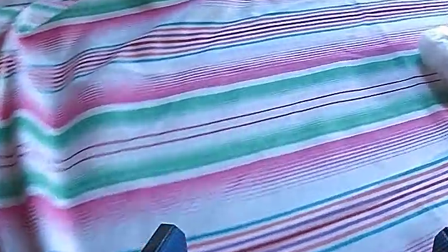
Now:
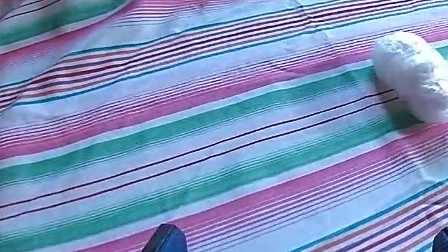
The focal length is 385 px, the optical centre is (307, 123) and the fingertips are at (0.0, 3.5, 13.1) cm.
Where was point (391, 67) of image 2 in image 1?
[436, 53]
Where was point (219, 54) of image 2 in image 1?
[293, 35]
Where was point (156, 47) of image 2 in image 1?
[239, 26]
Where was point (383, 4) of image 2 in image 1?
[425, 6]
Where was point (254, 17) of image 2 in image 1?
[321, 9]
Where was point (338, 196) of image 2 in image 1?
[395, 149]
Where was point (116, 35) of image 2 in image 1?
[202, 14]
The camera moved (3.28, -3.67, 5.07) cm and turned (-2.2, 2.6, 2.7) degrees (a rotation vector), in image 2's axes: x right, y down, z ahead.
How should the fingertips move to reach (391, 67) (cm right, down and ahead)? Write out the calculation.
Same point in image 1: (436, 53)
Lens distortion: too large to triangulate
Depth by eye ≈ 25.4 cm
Right of the camera ≈ 5.7 cm
Down from the camera ≈ -3.8 cm
From the fingertips = (right, down, depth) − fingertips = (5.7, -3.8, 25.4) − (0.0, 3.5, 13.1) = (5.7, -7.3, 12.3) cm
Would the fingertips close on that exact spot? no
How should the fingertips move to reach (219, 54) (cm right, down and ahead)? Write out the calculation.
Same point in image 1: (293, 35)
Lens distortion: small
Without the rotation = (293, 35) rotated by (2.2, -2.6, -2.7) degrees = (271, 20)
Disparity in x = 271 − 219 = 52 px
Pixels from centre = 271 − 307 = -36 px
Depth = (focal length × move right − pixels from centre × move ahead) ÷ disparity = (385 × 3.28 − (-36) × 5.07) ÷ 52 = (1262.8 − (-182.52)) ÷ 52 = 1445.32 ÷ 52 = 27.8 cm
Right of the camera ≈ -6.6 cm
Down from the camera ≈ -5.2 cm
From the fingertips = (right, down, depth) − fingertips = (-6.6, -5.2, 27.8) − (0.0, 3.5, 13.1) = (-6.6, -8.7, 14.7) cm
Would the fingertips close on that exact spot? no
